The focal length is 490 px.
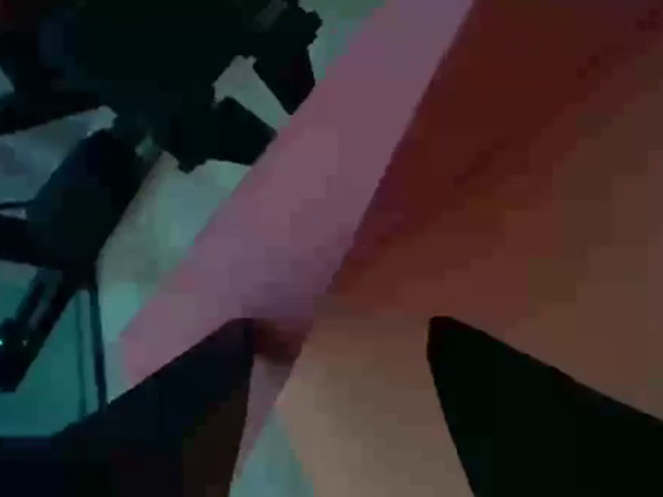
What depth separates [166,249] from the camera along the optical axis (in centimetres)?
34.5

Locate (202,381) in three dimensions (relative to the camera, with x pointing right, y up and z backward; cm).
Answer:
(-2.0, -2.0, -7.1)

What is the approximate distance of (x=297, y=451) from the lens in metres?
0.22

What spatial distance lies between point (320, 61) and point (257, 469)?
0.696ft

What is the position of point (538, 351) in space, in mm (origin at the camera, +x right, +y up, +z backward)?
(64, -32, -155)

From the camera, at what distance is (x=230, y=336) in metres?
0.09

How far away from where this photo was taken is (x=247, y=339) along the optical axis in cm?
9.3

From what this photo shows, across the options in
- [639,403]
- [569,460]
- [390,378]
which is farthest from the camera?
[390,378]

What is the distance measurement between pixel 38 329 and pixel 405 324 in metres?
0.47

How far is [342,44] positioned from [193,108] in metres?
0.09

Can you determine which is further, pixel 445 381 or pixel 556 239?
pixel 556 239

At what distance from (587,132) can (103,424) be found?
0.16 meters

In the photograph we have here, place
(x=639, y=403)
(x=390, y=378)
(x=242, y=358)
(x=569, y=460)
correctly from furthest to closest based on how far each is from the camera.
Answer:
(x=390, y=378) → (x=639, y=403) → (x=242, y=358) → (x=569, y=460)

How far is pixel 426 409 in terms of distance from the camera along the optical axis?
7.03 inches

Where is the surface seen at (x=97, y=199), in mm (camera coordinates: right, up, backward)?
(-208, 44, -412)

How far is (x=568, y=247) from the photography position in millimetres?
155

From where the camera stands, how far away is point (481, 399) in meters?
0.08

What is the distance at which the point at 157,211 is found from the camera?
366 millimetres

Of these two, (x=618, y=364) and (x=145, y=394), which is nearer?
(x=145, y=394)

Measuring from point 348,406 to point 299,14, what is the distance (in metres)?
0.16

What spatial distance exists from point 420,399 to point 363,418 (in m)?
0.03

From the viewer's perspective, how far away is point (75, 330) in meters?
0.45

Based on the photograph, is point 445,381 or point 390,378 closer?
point 445,381
